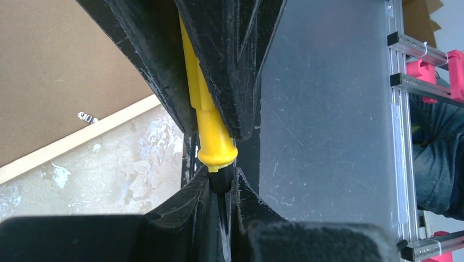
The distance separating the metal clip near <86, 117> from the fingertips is 22.2 cm.
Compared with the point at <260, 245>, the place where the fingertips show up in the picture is higher.
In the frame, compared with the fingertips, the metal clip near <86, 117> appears higher.
